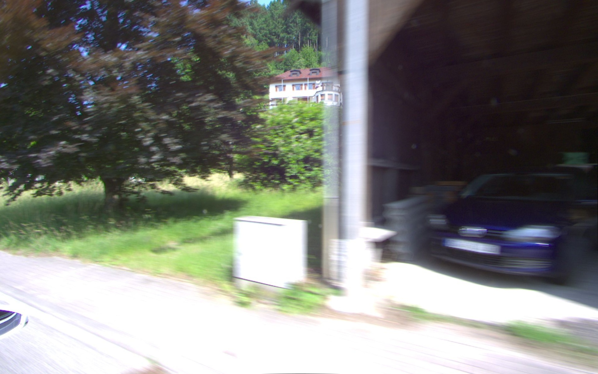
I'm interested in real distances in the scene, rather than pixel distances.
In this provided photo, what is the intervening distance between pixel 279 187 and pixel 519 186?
11.6 m

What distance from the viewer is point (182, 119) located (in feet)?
29.3

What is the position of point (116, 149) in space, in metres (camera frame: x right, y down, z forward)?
(-4.40, -0.99, 7.36)

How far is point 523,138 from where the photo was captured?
14.5 m

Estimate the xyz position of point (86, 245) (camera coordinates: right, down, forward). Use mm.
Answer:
(-4710, 1124, 6766)

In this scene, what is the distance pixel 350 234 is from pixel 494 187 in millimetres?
3968

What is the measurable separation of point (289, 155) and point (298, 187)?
166cm

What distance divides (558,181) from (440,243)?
2.57 meters

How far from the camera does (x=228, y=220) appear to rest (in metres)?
9.51

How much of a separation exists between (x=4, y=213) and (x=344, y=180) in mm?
12765

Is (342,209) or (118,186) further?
(118,186)

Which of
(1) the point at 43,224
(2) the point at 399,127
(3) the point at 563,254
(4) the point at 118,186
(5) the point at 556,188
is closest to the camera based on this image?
(3) the point at 563,254

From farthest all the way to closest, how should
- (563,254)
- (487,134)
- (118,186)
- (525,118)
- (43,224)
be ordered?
1. (487,134)
2. (525,118)
3. (118,186)
4. (43,224)
5. (563,254)

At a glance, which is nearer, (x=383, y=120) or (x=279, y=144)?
(x=383, y=120)

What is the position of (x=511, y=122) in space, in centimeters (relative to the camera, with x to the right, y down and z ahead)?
(1004, -322, 1445)

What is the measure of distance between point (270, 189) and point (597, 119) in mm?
14779

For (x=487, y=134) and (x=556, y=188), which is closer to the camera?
(x=556, y=188)

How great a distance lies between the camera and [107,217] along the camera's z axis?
28.6 ft

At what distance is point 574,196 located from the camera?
4.10 metres

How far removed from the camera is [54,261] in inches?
249

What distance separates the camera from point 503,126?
47.1 feet

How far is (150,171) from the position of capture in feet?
25.3

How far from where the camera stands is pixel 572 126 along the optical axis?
528 inches
